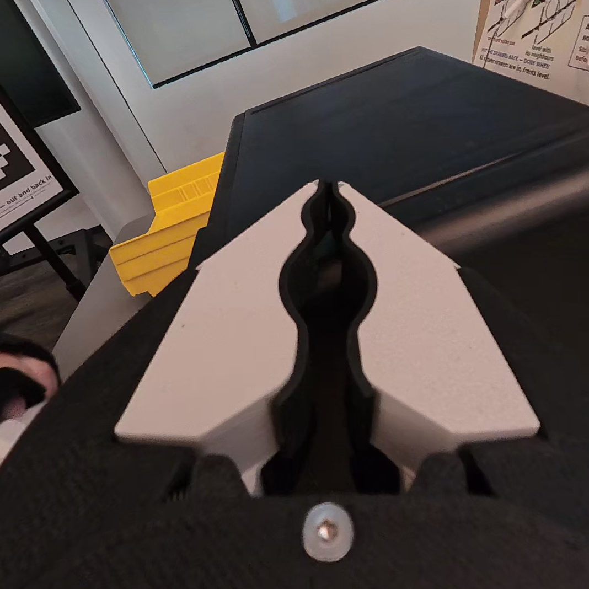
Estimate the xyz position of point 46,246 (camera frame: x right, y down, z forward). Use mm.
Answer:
(-559, -124, 1066)

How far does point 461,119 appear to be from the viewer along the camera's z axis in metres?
0.17

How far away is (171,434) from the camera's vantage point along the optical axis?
7.1cm

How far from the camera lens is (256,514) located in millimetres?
57

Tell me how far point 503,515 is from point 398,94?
220 millimetres

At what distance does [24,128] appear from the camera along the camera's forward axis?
97.7 centimetres

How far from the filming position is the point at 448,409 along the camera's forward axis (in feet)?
0.23

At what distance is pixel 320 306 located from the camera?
0.13 m

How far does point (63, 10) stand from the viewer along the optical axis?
2.39 metres

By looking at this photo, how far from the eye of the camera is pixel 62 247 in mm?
1812

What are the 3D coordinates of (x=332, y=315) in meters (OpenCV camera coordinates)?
(0.012, 0.005, 0.136)

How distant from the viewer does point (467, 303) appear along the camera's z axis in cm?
8.5

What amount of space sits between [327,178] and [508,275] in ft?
0.26

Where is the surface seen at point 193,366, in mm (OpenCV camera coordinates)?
(-16, 11, 79)

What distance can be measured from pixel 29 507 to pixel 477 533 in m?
0.06
